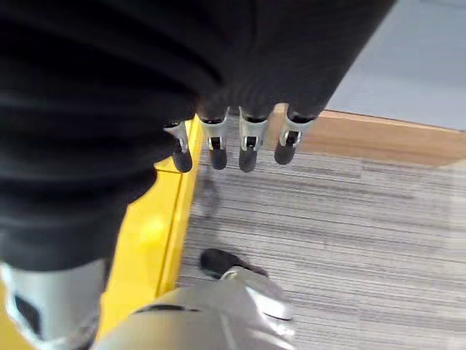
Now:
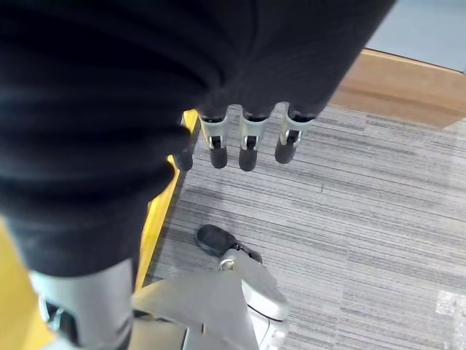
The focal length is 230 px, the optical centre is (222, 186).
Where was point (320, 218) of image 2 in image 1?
[326, 278]
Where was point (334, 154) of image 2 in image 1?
[333, 206]
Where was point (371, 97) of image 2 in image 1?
[366, 149]
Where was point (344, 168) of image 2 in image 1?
[345, 220]
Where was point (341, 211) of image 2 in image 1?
[348, 268]
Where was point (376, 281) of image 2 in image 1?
[389, 337]
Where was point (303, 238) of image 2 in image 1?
[312, 301]
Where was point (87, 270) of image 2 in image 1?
on the gripper
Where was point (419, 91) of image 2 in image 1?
[417, 146]
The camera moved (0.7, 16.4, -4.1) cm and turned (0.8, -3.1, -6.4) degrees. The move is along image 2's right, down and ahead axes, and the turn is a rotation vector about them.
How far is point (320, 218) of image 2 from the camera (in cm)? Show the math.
Match in image 1: (326, 278)
Lens distortion: small
Without the rotation = (326, 278) rotated by (-0.8, 3.1, 6.4) degrees = (330, 296)
Parallax in y = 296 - 218 = 78 px
Pixels from centre = 296 - 186 = 110 px
Depth = (focal length * move down - pixels from centre * move ahead) / parallax = (230 * 16.4 - 110 * (-4.1)) / 78 = (3772 - (-451)) / 78 = 4223 / 78 = 54.1 cm
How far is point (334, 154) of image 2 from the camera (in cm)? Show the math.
Match in image 1: (333, 206)
Lens distortion: small
Without the rotation = (333, 206) rotated by (-0.8, 3.1, 6.4) degrees = (346, 223)
Parallax in y = 223 - 154 = 69 px
Pixels from centre = 223 - 186 = 37 px
Depth = (focal length * move down - pixels from centre * move ahead) / parallax = (230 * 16.4 - 37 * (-4.1)) / 69 = (3772 - (-151.7)) / 69 = 3923.7 / 69 = 56.9 cm
